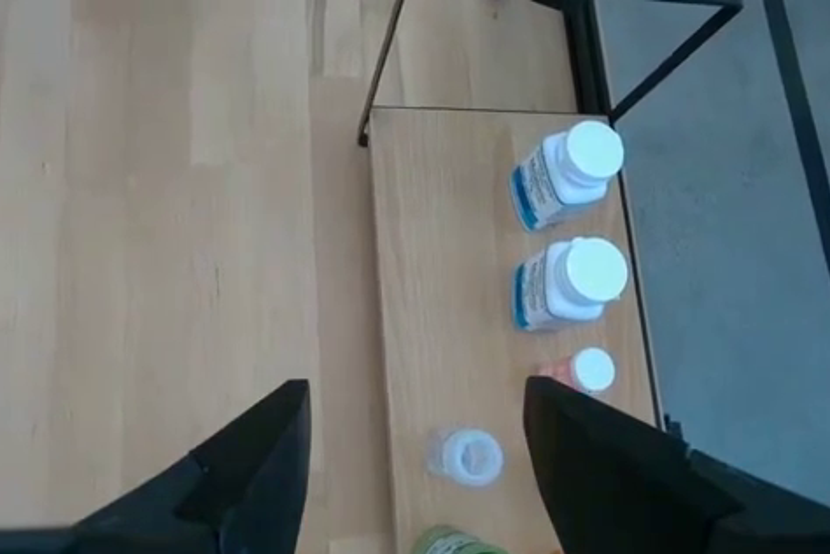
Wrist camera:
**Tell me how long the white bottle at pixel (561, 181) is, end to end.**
I'd guess 81 mm.

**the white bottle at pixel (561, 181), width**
Roughly 54 mm.

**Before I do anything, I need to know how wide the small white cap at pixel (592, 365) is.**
I'd put it at 27 mm.

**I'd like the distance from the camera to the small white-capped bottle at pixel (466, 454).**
About 332 mm from the camera.

